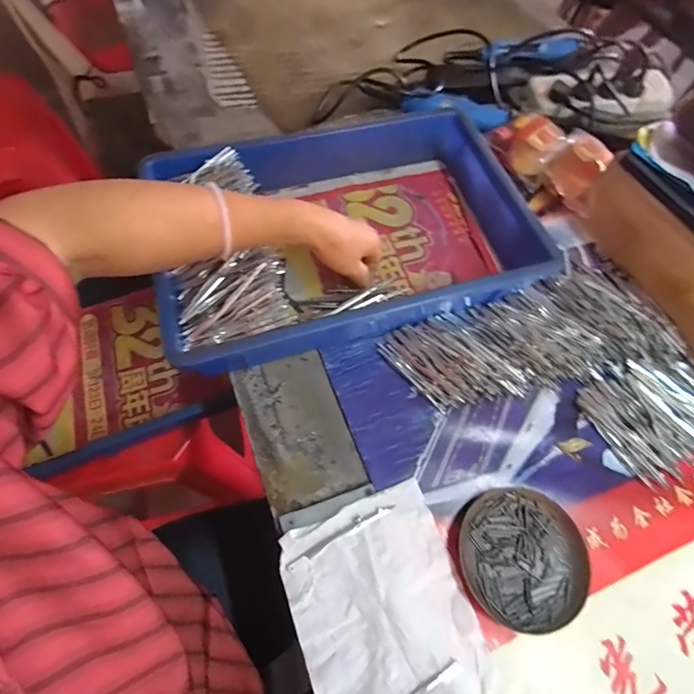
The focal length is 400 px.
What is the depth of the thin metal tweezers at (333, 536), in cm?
36.9
